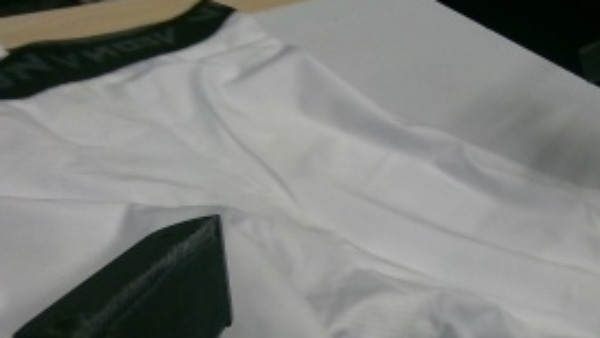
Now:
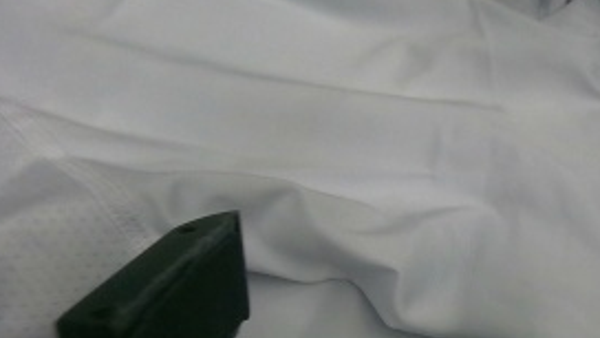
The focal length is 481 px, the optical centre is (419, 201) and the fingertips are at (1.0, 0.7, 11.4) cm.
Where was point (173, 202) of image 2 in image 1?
[439, 304]
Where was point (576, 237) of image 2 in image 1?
out of view
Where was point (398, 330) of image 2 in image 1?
out of view
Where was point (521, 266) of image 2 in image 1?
out of view
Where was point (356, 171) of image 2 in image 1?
[518, 303]
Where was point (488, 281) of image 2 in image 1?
out of view
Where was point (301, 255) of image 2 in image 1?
out of view
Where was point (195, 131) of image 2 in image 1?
[424, 264]
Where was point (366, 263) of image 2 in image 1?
out of view
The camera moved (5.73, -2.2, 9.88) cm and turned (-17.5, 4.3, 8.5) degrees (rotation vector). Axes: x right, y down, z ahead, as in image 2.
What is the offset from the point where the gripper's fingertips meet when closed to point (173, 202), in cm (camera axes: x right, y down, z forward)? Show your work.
In image 1: (439, 304)
Lens distortion: small
With the camera's turn undone = (439, 304) rotated by (17.5, -4.3, -8.5) degrees = (407, 155)
Disparity in x = 407 - 173 = 234 px
Pixels from centre = 407 - 419 = -12 px
Depth = (focal length * move right - pixels from centre * move ahead) / disparity = (481 * 5.73 - (-12) * 9.88) / 234 = (2756.13 - (-118.56)) / 234 = 2874.69 / 234 = 12.3 cm
Right of the camera = (x - centre x) * depth / focal length = (173 - 419) * 12.3 / 481 = -6.3 cm
Down from the camera = (y - centre y) * depth / focal length = (202 - 201) * 12.3 / 481 = 0.0 cm
Offset = (right, down, depth) - fingertips = (-6.3, 0.0, 12.3) - (1.0, 0.7, 11.4) = (-7.3, -0.7, 0.9) cm
Between the fingers? no
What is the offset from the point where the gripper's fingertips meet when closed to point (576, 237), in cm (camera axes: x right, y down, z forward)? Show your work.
In image 1: out of view, so can't triangulate
Depth: about 17.3 cm
Right of the camera = (x - centre x) * depth / focal length = (576 - 419) * 17.3 / 481 = 5.6 cm
Down from the camera = (y - centre y) * depth / focal length = (237 - 201) * 17.3 / 481 = 1.3 cm
Offset = (right, down, depth) - fingertips = (5.6, 1.3, 17.3) - (1.0, 0.7, 11.4) = (4.6, 0.6, 5.9) cm
Between the fingers? no
